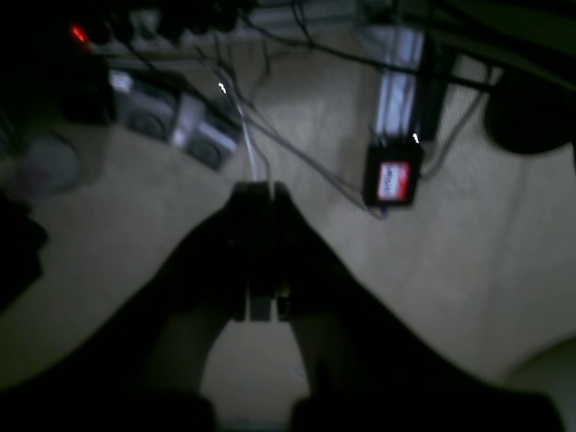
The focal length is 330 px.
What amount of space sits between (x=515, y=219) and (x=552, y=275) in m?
0.07

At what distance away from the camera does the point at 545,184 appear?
24.3 centimetres

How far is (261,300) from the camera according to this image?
9.7 cm

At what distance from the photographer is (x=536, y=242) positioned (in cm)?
26.8

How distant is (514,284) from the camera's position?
0.29m

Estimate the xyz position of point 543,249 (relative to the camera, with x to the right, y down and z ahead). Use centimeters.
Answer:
(19.8, 2.7, 27.2)

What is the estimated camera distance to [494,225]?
0.26m

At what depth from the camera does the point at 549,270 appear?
282mm

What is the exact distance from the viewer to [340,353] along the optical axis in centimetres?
6.6

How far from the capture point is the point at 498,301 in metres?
0.30

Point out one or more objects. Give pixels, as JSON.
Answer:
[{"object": "beige carpet floor", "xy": [467, 257]}, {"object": "red-and-white label", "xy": [393, 182]}]

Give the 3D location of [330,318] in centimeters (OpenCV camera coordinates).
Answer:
(0.9, 2.2, 7.0)
